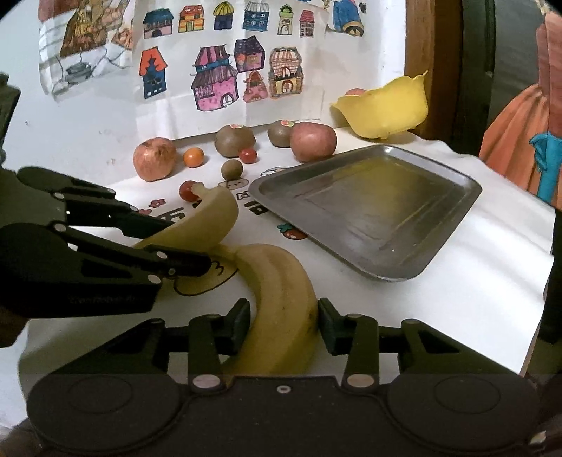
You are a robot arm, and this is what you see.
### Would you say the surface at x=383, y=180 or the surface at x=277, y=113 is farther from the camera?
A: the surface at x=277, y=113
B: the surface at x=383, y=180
A

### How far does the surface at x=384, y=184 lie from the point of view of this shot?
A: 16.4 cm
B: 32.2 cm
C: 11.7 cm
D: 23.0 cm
B

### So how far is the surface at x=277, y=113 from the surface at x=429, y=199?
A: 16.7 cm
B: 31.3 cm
B

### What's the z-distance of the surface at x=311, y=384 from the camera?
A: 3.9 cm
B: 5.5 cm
B

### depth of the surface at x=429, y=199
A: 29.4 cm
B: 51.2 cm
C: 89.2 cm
A

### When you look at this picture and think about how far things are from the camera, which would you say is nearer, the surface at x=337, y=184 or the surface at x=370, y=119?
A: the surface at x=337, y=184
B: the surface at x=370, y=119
A

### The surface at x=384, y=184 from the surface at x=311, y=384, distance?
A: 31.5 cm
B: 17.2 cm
A

